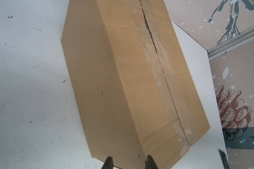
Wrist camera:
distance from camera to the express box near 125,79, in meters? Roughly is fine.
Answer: approx. 0.12 m
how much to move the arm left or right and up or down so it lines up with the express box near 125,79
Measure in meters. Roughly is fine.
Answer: left: 0.00 m, up: 0.04 m
